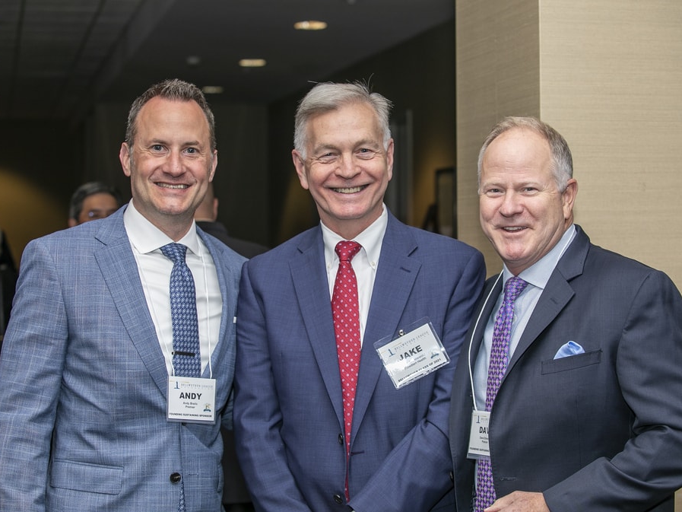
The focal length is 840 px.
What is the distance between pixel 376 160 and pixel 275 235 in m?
11.1

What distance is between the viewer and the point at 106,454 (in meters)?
2.34

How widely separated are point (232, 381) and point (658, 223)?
5.11ft

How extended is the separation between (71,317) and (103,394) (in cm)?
23

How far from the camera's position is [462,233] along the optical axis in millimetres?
3378

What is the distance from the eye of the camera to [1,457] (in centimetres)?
231

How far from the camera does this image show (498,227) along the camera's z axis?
88.1 inches

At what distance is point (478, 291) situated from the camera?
97.9 inches

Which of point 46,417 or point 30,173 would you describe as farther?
point 30,173

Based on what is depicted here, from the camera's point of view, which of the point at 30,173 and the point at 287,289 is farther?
the point at 30,173

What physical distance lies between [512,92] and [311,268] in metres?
1.05

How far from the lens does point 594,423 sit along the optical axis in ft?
6.65

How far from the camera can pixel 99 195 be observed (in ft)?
16.3

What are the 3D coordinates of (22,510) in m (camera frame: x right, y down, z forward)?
(-0.86, 0.69, 2.29)

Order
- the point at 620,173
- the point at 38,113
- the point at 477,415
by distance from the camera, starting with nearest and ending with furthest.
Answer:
the point at 477,415 < the point at 620,173 < the point at 38,113

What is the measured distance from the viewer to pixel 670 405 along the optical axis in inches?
75.1

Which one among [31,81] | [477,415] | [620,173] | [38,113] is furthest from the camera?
[38,113]

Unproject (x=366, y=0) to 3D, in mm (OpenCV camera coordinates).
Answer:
(215, -2192, 7214)

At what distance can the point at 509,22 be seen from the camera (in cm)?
300

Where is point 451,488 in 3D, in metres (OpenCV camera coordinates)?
(0.31, 0.65, 2.35)

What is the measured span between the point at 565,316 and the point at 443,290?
419mm

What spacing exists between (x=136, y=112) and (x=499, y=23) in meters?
1.36

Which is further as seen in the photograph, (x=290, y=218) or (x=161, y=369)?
(x=290, y=218)
